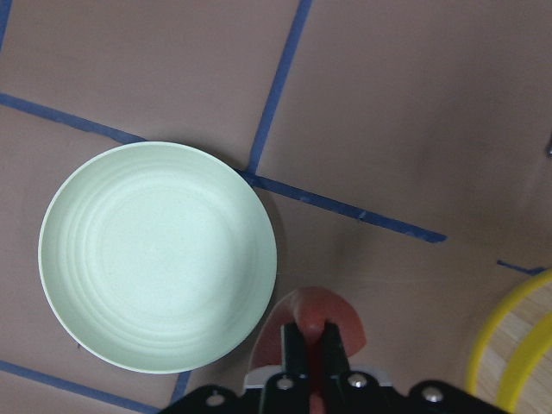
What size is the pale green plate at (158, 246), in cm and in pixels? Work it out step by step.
Actual span ≈ 21.0 cm
Edges: (39, 257), (275, 257)
Apparent span = 275 − 39 = 236 px
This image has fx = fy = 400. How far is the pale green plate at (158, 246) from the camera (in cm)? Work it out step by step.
Distance = focal length × actual span ÷ apparent span = 400 × 21.0 ÷ 236 = 35.6 cm
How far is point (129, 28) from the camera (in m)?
0.360
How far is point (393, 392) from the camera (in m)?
0.117
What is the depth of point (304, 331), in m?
0.160
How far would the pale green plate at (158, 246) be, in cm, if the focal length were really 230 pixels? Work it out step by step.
Distance = focal length × actual span ÷ apparent span = 230 × 21.0 ÷ 236 = 20.5 cm
